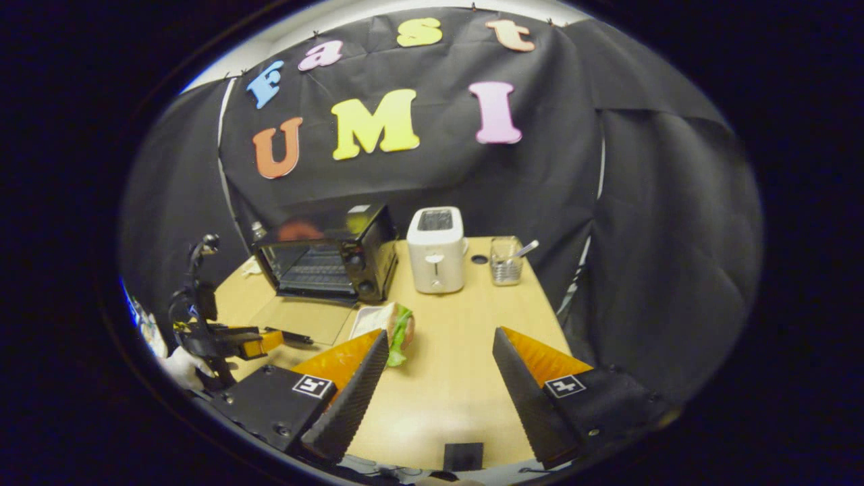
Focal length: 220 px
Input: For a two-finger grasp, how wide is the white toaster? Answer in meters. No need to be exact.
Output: 0.12 m
